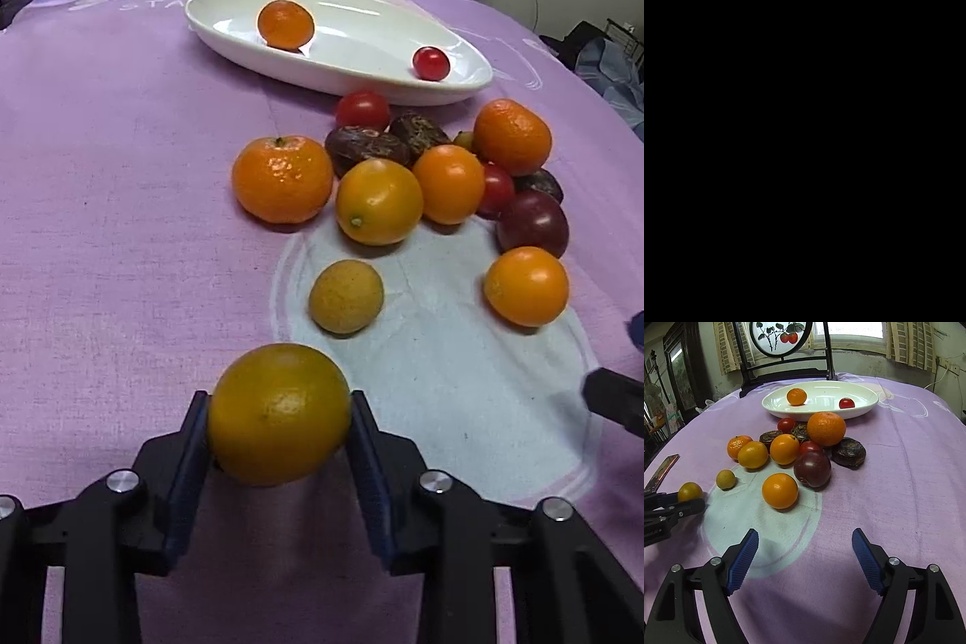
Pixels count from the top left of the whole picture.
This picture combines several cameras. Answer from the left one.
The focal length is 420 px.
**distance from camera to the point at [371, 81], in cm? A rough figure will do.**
approximately 21 cm

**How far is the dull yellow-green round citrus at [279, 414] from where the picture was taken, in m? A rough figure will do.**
approximately 0.10 m

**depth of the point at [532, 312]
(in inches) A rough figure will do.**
approximately 6 in

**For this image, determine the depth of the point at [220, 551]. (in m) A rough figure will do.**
approximately 0.11 m

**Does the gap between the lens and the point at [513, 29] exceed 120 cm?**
nope

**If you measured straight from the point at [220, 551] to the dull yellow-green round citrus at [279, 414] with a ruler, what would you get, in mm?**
approximately 49 mm

